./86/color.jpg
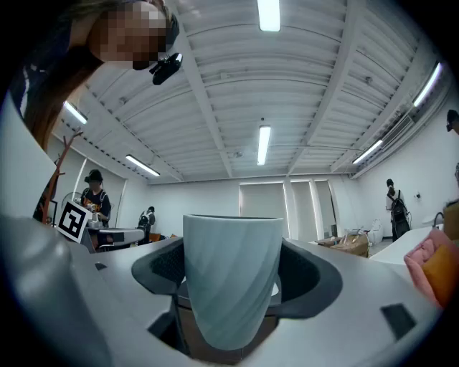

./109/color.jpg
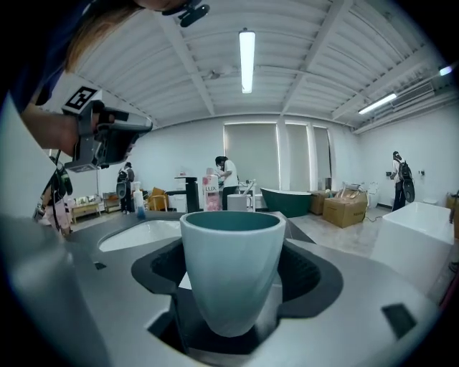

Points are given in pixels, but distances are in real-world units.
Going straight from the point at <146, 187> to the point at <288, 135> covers 5.59 metres.
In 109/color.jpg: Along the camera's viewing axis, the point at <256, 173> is 3.46 metres out.
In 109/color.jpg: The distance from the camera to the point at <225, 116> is 3.25 metres.
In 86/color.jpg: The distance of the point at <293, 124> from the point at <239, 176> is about 2.51 metres.
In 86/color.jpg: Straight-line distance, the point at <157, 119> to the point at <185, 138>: 0.80 metres.
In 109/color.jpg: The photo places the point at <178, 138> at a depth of 3.40 metres.
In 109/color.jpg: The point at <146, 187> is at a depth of 3.68 metres.
